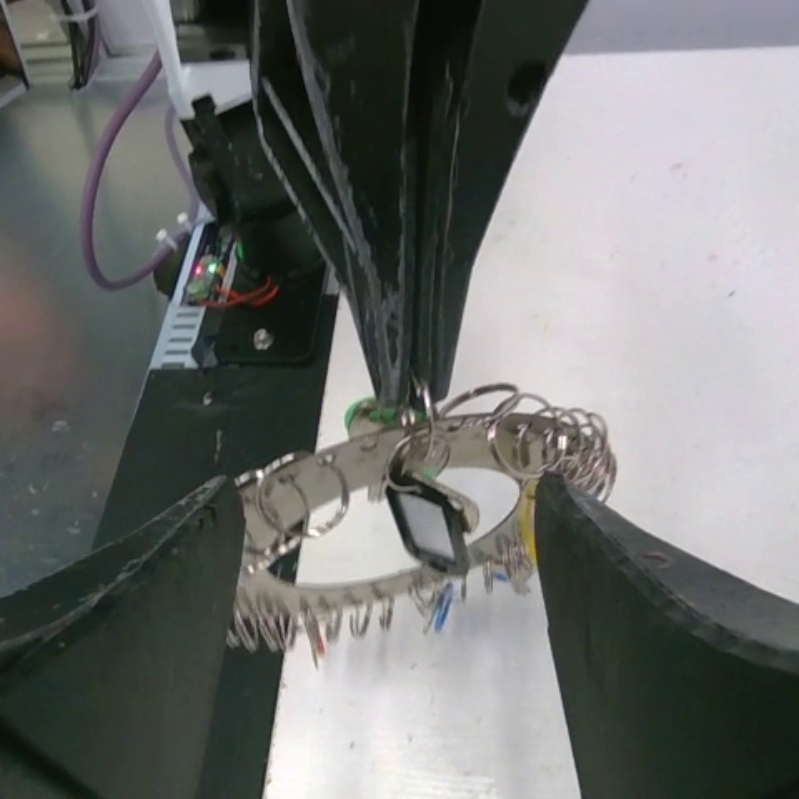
tool tip to the white label @ (425, 525) along axis: 0.8 centimeters
